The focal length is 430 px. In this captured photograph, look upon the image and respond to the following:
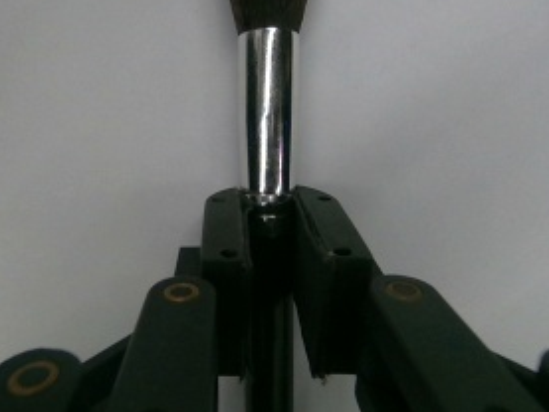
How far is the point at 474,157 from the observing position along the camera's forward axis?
0.11 meters

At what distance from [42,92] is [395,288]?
0.301 ft

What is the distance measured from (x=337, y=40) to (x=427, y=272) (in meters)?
0.06

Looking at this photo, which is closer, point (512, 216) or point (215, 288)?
point (215, 288)

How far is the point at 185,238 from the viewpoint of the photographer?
105 mm

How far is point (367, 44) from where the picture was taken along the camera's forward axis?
4.22 inches

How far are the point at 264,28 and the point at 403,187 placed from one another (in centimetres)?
5.3

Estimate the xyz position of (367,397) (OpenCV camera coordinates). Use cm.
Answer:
(1.5, 3.1, 7.3)

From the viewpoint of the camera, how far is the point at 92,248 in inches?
4.07

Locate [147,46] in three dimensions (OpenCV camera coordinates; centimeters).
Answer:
(-3.1, -3.9, 10.2)

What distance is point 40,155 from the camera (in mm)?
101

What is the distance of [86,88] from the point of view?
101 millimetres

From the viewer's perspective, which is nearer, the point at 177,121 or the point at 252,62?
the point at 252,62

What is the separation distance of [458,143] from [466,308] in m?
0.04

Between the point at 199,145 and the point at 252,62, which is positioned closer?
the point at 252,62

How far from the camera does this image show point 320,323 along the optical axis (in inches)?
2.98

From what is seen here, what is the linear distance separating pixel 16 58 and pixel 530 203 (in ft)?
0.43

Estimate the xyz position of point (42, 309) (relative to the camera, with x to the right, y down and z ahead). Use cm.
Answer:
(-5.9, 2.6, 10.3)

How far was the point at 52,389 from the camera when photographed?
5.2 centimetres

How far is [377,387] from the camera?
0.07 m

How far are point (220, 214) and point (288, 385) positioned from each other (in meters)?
0.04
